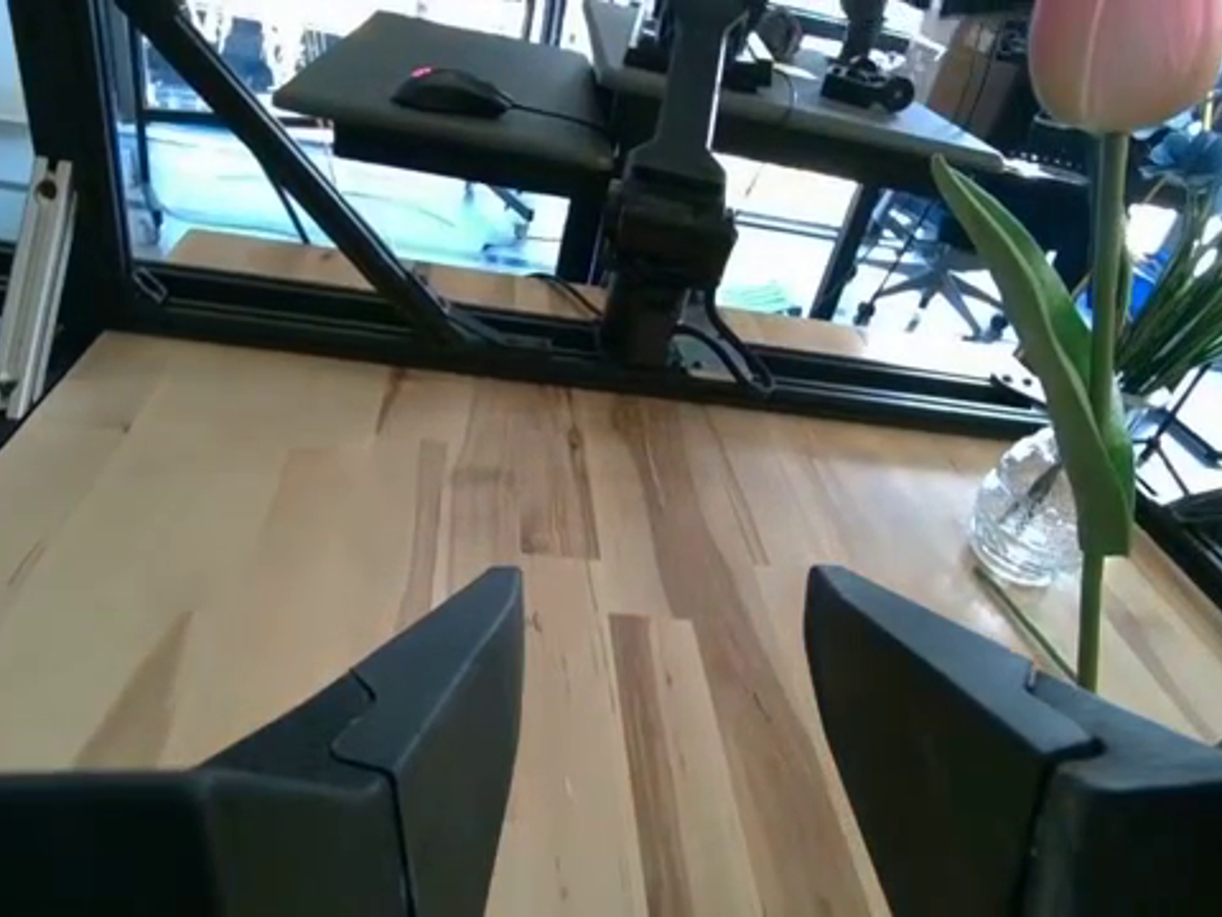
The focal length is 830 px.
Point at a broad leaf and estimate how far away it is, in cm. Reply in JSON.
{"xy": [1095, 444], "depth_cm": 18.1}
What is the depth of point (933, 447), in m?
0.63
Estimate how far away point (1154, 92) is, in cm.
15.1
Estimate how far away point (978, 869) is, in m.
0.07
